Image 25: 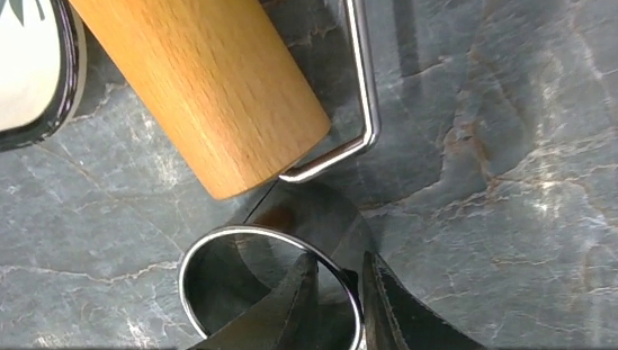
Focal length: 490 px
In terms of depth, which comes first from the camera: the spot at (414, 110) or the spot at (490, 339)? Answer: the spot at (414, 110)
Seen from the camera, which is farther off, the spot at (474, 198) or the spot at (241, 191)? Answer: the spot at (474, 198)
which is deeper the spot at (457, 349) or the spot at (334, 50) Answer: the spot at (334, 50)
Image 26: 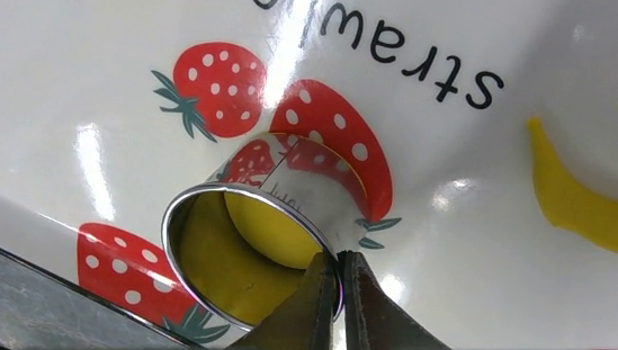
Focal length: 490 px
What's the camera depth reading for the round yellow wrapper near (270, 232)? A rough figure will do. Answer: 178 millimetres
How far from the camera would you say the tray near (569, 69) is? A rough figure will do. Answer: 122 millimetres
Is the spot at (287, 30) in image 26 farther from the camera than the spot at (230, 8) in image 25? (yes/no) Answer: yes
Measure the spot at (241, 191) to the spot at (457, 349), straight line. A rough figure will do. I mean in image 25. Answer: 73 millimetres
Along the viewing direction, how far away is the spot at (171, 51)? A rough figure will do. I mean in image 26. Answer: 164 millimetres
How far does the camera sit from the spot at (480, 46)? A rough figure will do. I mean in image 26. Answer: 128 millimetres
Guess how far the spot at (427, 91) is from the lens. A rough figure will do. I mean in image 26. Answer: 139 millimetres
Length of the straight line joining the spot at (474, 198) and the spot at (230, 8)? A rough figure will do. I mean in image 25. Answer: 89 millimetres
